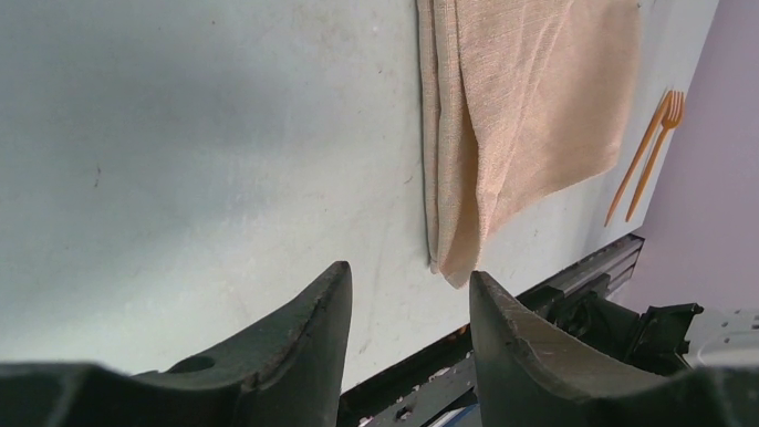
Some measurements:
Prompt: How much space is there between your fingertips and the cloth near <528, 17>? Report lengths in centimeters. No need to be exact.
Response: Approx. 16 cm

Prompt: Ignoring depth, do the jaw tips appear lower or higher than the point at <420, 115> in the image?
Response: Lower

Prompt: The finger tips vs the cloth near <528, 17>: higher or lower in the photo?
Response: Lower

